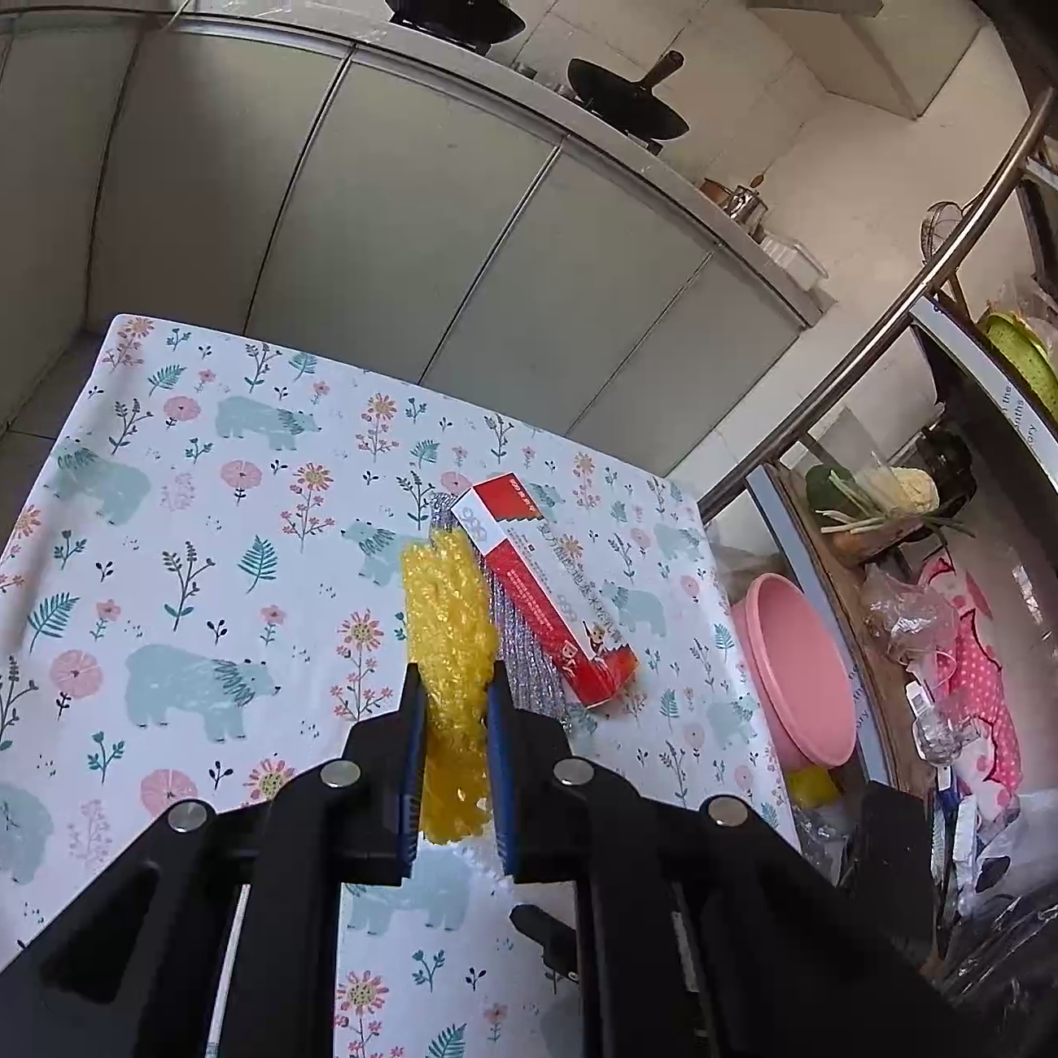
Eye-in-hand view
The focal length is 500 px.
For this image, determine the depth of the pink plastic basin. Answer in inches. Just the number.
20.1
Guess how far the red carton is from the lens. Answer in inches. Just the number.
10.6
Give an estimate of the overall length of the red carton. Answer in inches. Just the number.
5.4
